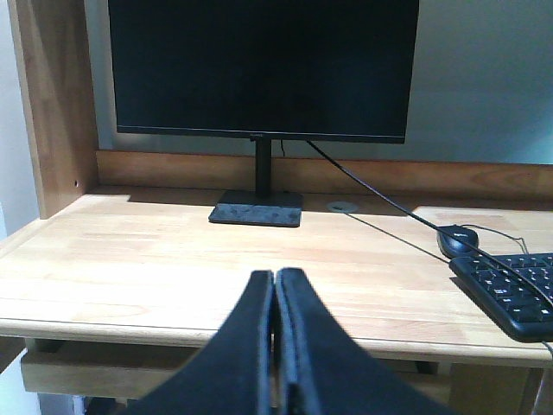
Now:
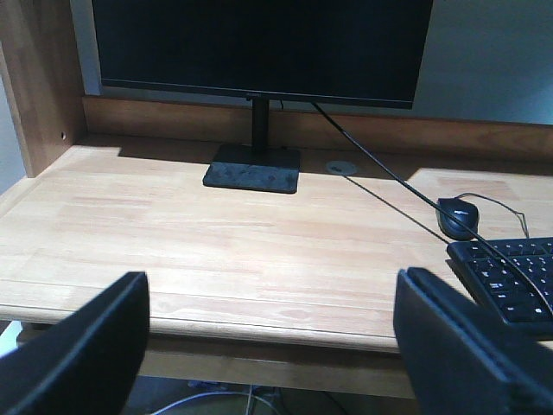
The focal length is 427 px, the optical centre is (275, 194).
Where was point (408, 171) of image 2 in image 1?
[407, 207]
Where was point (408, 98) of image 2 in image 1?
[400, 134]
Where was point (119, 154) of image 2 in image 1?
[129, 200]
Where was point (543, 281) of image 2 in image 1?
[546, 287]
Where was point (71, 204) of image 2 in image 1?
[81, 239]
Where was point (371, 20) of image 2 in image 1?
[361, 65]
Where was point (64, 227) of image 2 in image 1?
[74, 257]
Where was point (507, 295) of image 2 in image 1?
[512, 299]
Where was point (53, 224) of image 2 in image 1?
[63, 254]
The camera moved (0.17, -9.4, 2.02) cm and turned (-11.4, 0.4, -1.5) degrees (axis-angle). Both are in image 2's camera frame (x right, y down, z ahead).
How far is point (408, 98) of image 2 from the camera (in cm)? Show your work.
Same point in image 1: (400, 134)
Lens distortion: small
Corrected for the turn = (400, 134) rotated by (11.4, -0.4, 1.5) degrees = (406, 47)
Shift in y = 47 − 98 = -51 px
Pixels from centre = 47 − 194 = -147 px
Depth = (focal length × move down − pixels from centre × move ahead) ÷ shift = (427 × (-9.4) − (-147) × 2.02) ÷ (-51) = (-4013.8 − (-296.94)) ÷ (-51) = -3716.86 ÷ (-51) = 72.9 cm
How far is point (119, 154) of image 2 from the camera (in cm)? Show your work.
Same point in image 1: (129, 200)
Lens distortion: small
Corrected for the turn = (129, 200) rotated by (11.4, -0.4, 1.5) degrees = (124, 110)
Shift in y = 110 − 154 = -44 px
Pixels from centre = 110 − 194 = -84 px
Depth = (focal length × move down − pixels from centre × move ahead) ÷ shift = (427 × (-9.4) − (-84) × 2.02) ÷ (-44) = (-4013.8 − (-169.68)) ÷ (-44) = -3844.12 ÷ (-44) = 87.4 cm
